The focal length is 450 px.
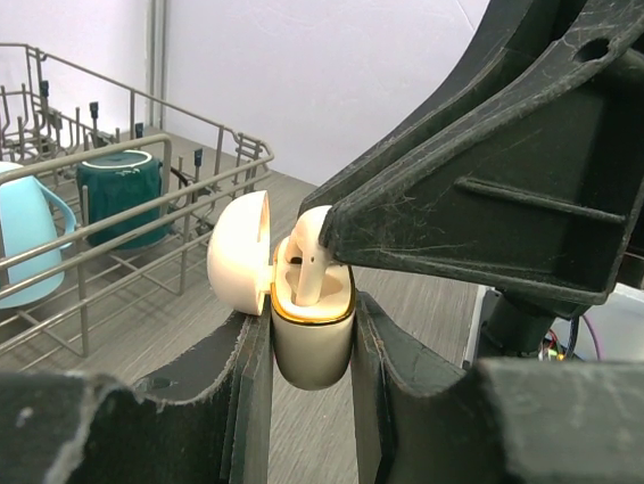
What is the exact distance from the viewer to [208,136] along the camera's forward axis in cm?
92.2

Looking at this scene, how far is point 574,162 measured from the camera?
4.77 inches

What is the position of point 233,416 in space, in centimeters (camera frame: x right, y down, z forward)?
(-1.5, 2.9, 7.4)

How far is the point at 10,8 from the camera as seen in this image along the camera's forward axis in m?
0.631

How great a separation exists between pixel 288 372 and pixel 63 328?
1.234ft

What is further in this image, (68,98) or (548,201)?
(68,98)

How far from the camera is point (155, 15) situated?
85.4cm

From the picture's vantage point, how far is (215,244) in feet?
0.355

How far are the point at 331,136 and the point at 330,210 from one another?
0.730 m

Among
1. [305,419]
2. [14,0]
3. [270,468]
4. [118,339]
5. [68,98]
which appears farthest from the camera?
[68,98]

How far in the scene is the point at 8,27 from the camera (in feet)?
2.088

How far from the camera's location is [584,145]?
4.76 inches

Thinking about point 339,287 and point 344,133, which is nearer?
point 339,287

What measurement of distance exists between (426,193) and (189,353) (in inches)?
2.56

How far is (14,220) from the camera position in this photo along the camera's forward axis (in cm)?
34.6

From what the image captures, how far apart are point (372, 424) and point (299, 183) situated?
0.758 meters

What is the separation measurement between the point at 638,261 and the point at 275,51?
2.565 feet

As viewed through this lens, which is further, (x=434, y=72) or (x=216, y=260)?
(x=434, y=72)

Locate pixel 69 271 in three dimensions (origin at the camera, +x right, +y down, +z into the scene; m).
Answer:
(-0.260, 0.031, 0.458)

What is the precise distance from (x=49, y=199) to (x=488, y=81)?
423 millimetres

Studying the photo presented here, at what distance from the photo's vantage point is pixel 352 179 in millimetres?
126

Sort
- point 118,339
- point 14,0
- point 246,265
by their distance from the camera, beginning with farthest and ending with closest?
point 14,0
point 118,339
point 246,265

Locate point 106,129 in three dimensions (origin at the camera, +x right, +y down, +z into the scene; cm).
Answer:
(-41.4, -21.6, 85.5)
